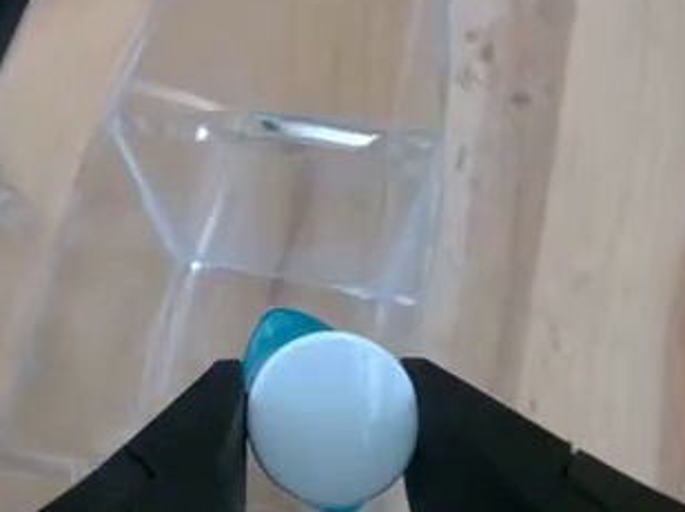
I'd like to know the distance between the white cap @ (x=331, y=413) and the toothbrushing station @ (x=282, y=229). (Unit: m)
0.127 metres

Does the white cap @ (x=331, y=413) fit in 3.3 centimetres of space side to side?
yes

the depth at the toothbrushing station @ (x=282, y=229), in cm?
21.5 centimetres

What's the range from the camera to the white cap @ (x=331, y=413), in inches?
3.6 inches

